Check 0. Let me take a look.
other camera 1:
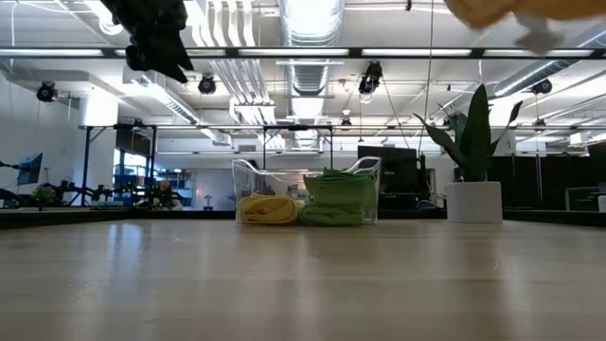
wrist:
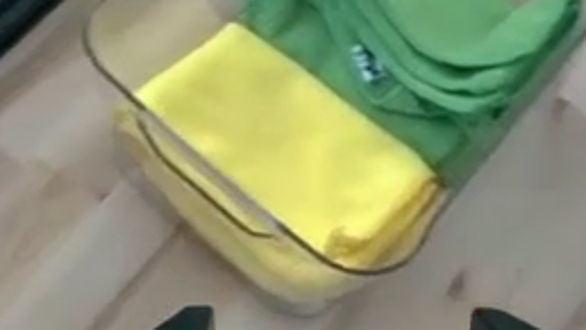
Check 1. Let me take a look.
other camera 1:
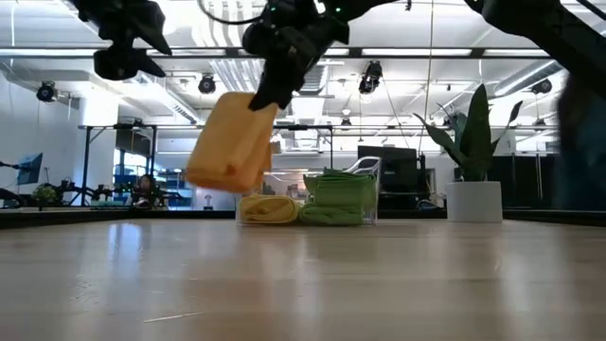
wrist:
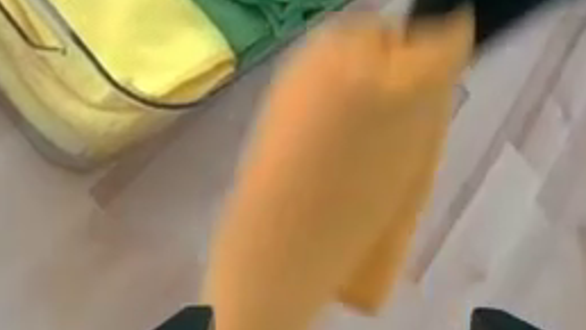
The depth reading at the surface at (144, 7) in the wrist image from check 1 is 35.9 centimeters.
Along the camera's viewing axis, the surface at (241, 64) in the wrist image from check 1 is 39.1 centimeters out.
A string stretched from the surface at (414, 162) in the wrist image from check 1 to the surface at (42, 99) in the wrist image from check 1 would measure 18.4 centimeters.
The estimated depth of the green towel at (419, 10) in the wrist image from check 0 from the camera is 41.0 centimeters.
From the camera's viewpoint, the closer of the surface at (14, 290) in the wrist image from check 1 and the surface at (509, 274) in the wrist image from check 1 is the surface at (14, 290) in the wrist image from check 1.
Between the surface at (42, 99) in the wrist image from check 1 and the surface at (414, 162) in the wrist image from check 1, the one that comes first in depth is the surface at (414, 162) in the wrist image from check 1.
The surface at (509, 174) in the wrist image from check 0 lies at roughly 44.3 centimeters from the camera.
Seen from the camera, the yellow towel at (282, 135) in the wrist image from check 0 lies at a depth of 37.8 centimeters.
